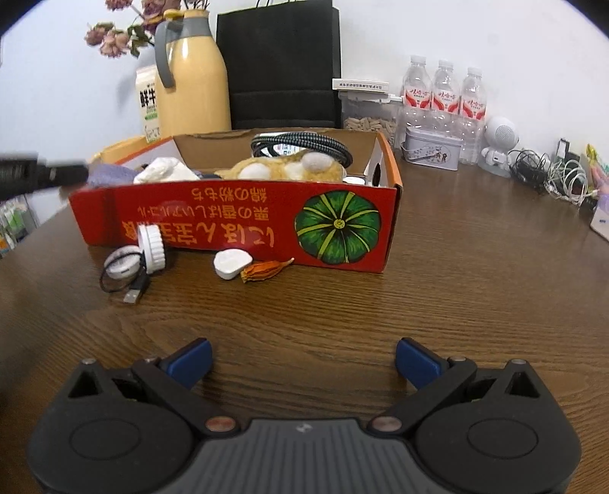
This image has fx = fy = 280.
Prompt: Camera-to-spot at pixel (x=169, y=402) range? Tell me briefly.
Response: It's 6.1 centimeters away.

Prompt: Estimate how far from the lens the spot at pixel (x=311, y=122) is. Tell me briefly.
Response: Roughly 49.2 centimeters.

Prompt: does the spot at pixel (x=103, y=335) sit further than 9 centimeters away from the lens
Write 1 for yes and 0 for no.
Response: 1

Prompt: How far from the spot at pixel (x=79, y=360) is the spot at pixel (x=311, y=122)? Tell me briefly.
Response: Somewhere around 52.5 centimeters.

